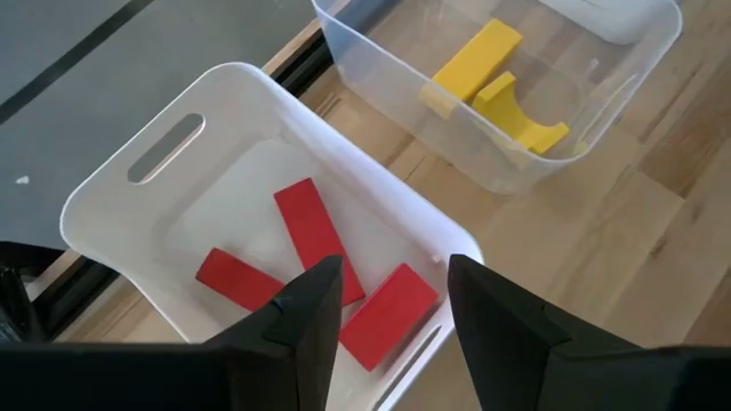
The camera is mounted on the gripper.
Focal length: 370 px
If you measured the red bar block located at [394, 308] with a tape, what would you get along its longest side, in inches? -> 2.4 inches
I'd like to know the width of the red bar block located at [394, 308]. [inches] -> 1.1 inches
